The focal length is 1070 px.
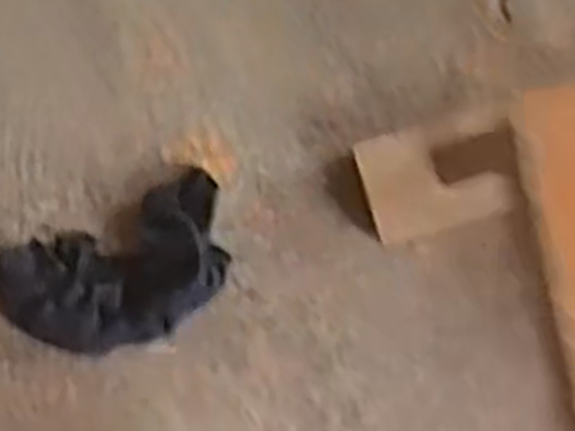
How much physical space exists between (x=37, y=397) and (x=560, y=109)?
3.115 feet

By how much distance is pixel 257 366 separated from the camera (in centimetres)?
117.6

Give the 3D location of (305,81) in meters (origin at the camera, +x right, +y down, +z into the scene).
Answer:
(0.021, -0.149, 1.199)

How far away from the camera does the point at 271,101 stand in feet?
3.92

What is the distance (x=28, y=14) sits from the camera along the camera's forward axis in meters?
1.20

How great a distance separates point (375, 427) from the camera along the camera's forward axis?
3.894 ft

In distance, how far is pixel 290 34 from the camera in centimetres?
119.6

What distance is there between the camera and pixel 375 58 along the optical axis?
3.947 ft

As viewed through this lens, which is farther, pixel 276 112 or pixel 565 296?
pixel 276 112

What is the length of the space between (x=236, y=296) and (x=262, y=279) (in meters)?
0.03

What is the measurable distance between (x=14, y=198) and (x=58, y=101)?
11.5cm

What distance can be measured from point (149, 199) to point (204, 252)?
8.2 cm

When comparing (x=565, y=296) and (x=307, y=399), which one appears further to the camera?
(x=307, y=399)

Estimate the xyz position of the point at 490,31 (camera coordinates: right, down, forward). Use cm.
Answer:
(23.5, -21.2, 123.0)

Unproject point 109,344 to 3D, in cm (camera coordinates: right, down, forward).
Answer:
(-19.1, 13.9, 117.0)

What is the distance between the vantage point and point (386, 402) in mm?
1189

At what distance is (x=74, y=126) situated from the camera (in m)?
1.19

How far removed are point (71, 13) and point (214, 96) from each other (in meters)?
0.18

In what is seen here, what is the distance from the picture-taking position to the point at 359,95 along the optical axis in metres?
1.20

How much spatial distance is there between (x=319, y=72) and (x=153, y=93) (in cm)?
18.4
